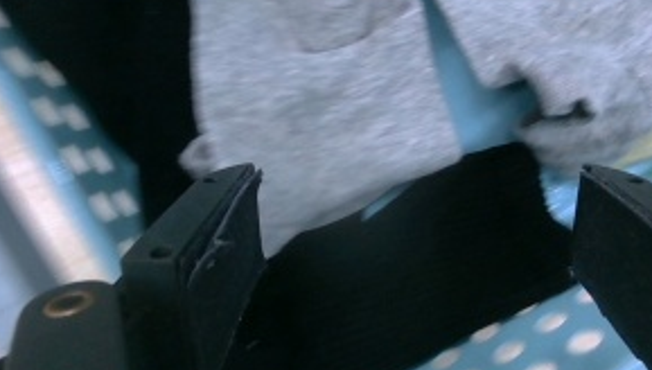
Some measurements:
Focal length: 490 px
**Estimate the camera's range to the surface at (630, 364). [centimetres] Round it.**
I'd say 11 centimetres.

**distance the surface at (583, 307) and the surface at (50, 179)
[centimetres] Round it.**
Straight line: 14 centimetres.

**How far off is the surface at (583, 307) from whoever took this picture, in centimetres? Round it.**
I'd say 13 centimetres.

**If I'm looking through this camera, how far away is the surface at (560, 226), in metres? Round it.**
That's 0.17 metres.

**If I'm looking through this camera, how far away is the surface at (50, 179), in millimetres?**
Depth: 127 millimetres.

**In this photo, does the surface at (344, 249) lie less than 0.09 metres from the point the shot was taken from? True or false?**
False

